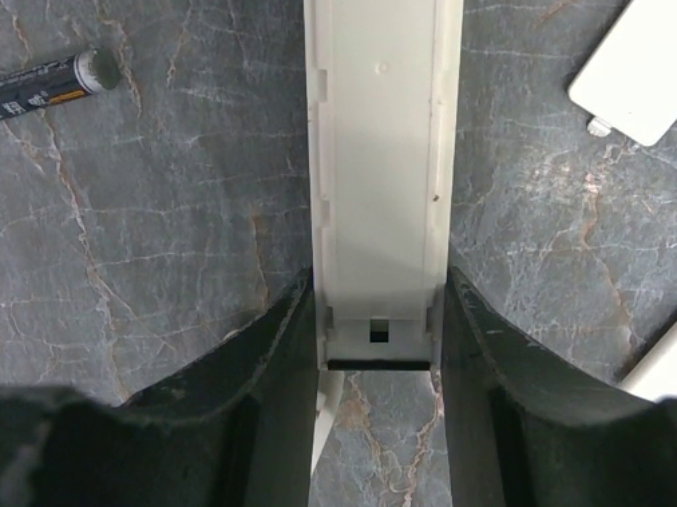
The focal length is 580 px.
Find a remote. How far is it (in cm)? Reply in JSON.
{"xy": [381, 125], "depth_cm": 11.2}
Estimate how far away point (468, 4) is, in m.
0.124
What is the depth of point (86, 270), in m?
0.160
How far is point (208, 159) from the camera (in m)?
0.144
